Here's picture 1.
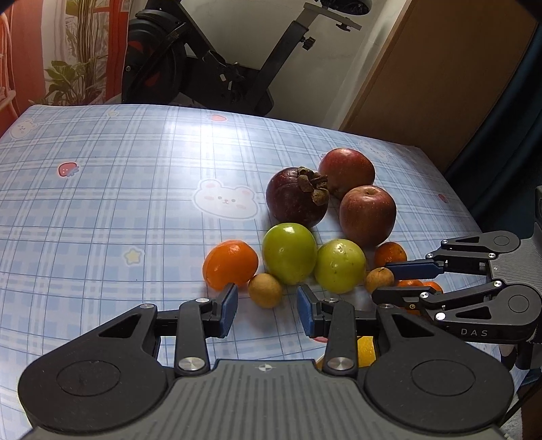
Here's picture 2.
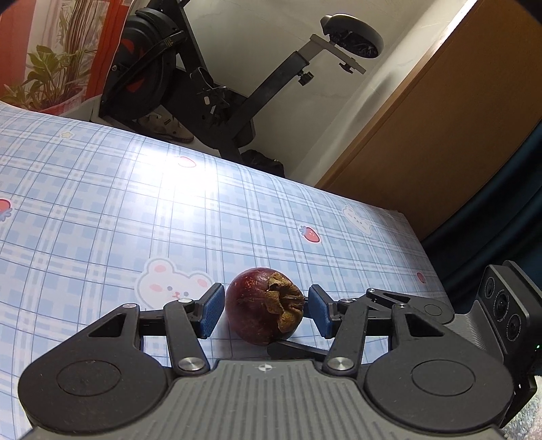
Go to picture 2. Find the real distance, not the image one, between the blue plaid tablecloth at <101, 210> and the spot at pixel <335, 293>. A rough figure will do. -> 26 cm
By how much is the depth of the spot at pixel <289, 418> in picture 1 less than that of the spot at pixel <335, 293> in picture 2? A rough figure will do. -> 23 cm
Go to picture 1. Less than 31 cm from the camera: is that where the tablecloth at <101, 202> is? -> yes
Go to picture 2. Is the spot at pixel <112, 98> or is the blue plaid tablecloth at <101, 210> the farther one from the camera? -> the spot at pixel <112, 98>
